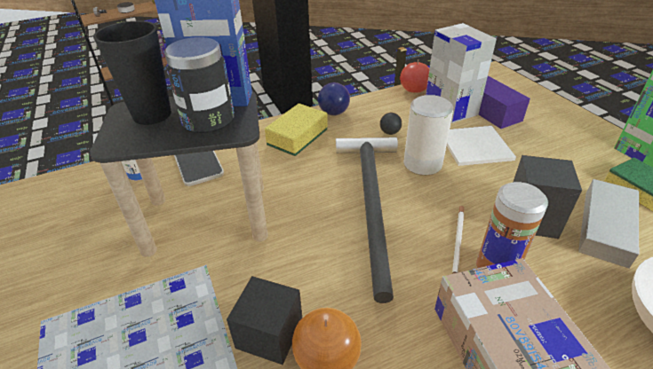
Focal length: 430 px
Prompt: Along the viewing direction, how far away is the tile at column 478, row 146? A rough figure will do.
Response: 31 inches

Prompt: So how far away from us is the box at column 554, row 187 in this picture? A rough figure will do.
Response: 22 inches

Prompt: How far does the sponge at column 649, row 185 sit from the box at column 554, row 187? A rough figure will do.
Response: 8 inches

